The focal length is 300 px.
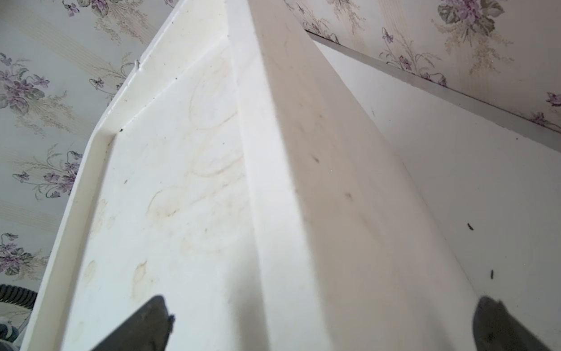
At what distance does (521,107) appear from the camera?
0.292m

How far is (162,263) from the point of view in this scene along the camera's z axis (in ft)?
0.521

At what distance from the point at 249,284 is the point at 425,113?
321 millimetres

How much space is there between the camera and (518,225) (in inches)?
10.11

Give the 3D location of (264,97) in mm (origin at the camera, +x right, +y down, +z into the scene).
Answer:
(-5, -24, 96)

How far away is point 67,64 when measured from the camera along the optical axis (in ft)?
2.035

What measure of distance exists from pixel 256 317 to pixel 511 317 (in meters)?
0.083

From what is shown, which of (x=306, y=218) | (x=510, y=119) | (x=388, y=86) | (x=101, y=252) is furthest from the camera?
(x=388, y=86)

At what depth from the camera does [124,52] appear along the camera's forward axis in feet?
2.127

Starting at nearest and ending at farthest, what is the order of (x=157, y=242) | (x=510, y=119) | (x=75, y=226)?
(x=157, y=242), (x=75, y=226), (x=510, y=119)

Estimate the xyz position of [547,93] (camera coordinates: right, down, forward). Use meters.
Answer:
(0.255, -0.073, 0.254)

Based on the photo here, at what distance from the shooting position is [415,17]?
0.319 m

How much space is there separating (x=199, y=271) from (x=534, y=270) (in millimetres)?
271

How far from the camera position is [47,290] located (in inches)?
8.38

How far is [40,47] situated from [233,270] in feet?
2.204

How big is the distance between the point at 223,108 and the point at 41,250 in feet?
2.703

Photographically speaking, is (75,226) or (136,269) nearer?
(136,269)

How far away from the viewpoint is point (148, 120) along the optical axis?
0.231 m

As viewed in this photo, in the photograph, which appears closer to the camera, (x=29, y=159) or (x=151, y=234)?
(x=151, y=234)

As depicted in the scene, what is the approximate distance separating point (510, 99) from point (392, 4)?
0.168m

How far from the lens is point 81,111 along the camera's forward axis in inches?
26.49

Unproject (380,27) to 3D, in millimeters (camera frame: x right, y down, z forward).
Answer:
(140, -193, 390)
